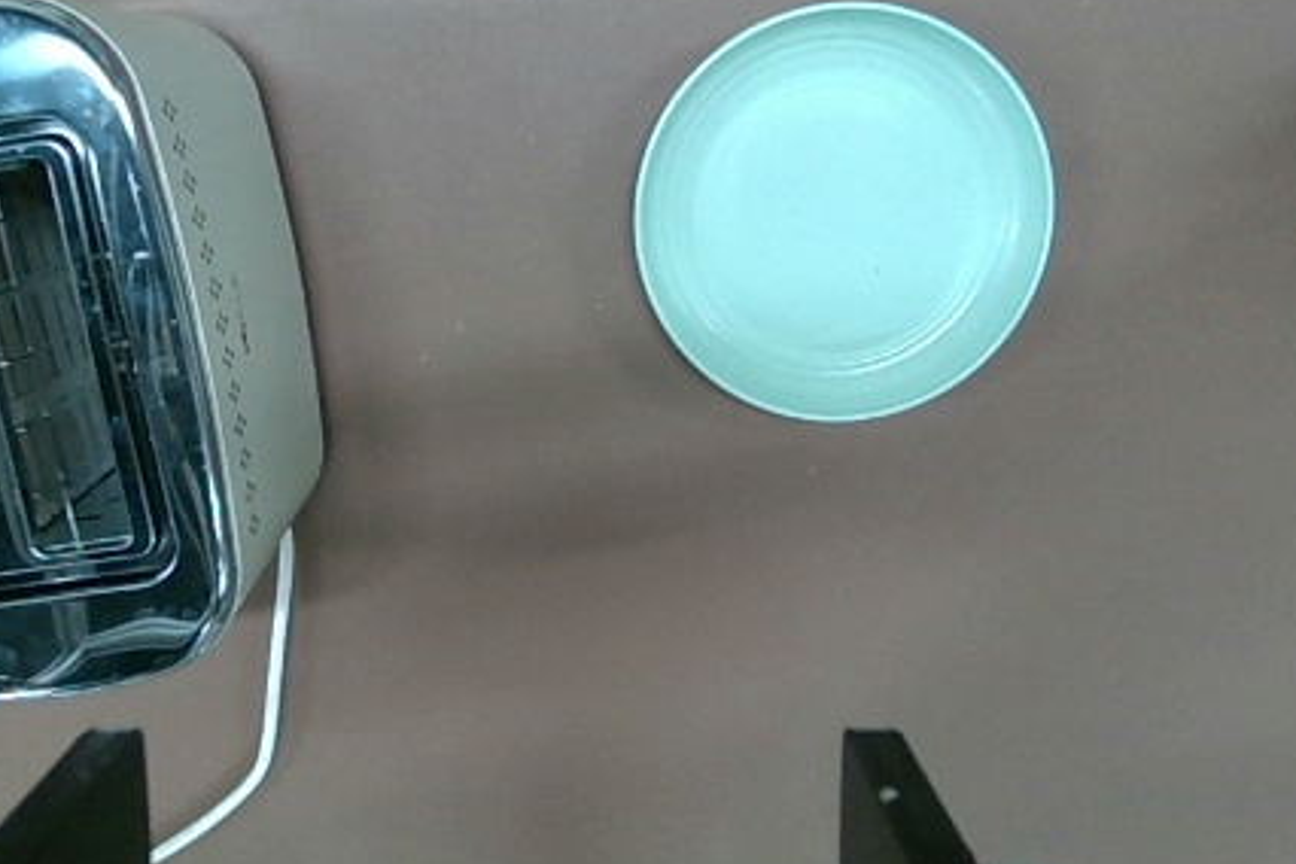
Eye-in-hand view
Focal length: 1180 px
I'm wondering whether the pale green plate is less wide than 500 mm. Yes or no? Yes.
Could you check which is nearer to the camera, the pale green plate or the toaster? toaster
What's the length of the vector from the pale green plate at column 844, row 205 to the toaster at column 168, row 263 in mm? 320
